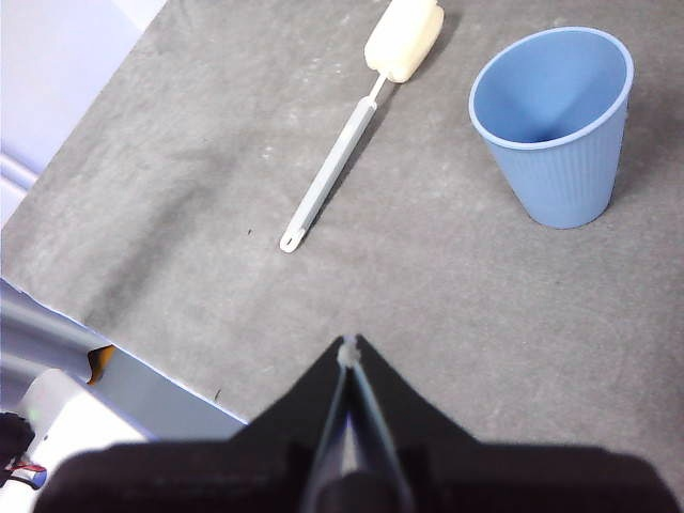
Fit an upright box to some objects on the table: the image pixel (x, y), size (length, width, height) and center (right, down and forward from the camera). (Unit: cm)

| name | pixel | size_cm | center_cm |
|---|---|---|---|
| blue plastic cup | [549, 108] | [8.1, 7.8, 10.5] | [13.3, -6.8, 29.8] |

